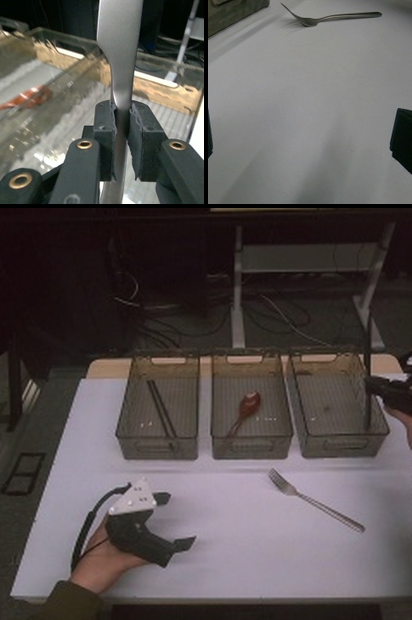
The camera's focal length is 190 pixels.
Please compare the point at (302, 192) and the point at (329, 31) and say which is nearer to the camera.
the point at (302, 192)
Work out which of the fork seen at (330, 18) and the point at (284, 149) is closer to the camera.
the point at (284, 149)
Camera distance of the point at (318, 23)?
276 mm
Please tell me the depth of the point at (393, 13) as seen from the camera.
356 mm
Roughly how much farther back than the point at (369, 67) is the point at (387, 19)?
104 mm
